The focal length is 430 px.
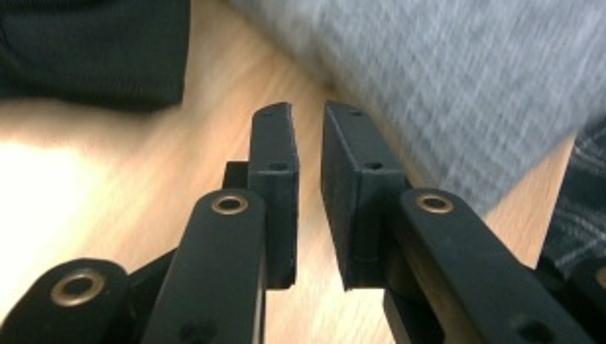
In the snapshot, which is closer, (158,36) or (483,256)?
(483,256)

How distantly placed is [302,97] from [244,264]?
0.336 feet

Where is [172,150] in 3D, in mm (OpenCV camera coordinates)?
(-43, -7, 139)

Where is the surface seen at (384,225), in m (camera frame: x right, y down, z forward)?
(0.016, 0.010, 0.086)

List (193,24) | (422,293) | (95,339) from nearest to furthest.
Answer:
(95,339) < (422,293) < (193,24)

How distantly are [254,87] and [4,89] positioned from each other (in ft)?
0.26

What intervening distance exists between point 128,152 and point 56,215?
29mm

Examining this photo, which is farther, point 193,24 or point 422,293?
point 193,24

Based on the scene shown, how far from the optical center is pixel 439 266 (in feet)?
0.20

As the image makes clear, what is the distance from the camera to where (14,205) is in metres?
0.12

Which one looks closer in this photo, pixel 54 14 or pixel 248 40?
pixel 54 14

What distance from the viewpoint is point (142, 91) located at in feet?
0.42

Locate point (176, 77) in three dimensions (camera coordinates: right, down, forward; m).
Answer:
(-0.040, -0.030, 0.131)

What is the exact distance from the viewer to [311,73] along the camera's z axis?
0.16m

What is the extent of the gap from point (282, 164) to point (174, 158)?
0.07 meters

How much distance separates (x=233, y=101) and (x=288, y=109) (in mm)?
40

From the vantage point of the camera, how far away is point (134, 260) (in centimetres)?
12.9

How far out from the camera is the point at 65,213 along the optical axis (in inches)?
4.99

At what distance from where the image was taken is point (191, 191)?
0.14 metres

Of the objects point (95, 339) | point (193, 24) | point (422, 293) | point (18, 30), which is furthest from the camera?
point (193, 24)

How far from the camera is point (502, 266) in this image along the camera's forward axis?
2.47 inches

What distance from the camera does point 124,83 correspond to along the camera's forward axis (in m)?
0.13
